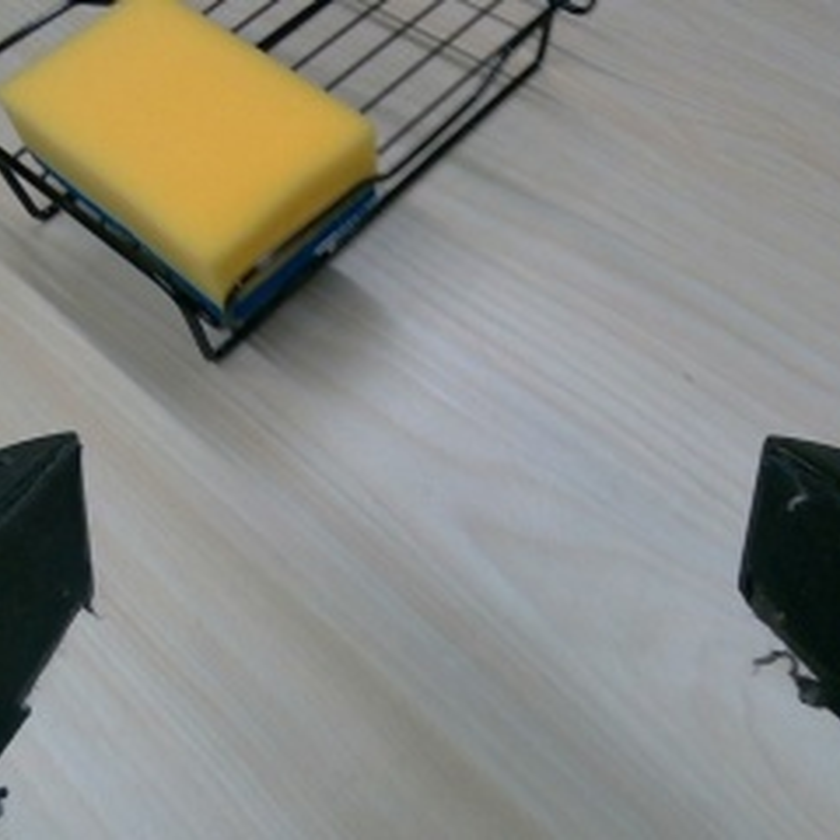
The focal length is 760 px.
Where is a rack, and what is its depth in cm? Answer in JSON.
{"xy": [421, 61], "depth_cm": 33.6}
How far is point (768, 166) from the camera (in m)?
0.294
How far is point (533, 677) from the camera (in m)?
0.217
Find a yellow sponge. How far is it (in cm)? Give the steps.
Position in the image: (194, 138)
Endpoints: (117, 217), (255, 50)
Size in the image = sqrt((255 - 117)**2 + (217 - 50)**2) = 217 px
True size ~ 7.1 cm
Distance from the camera = focal length * true size / size in the image = 760 * 7.1 / 217 = 24.9 cm
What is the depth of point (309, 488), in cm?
24.9
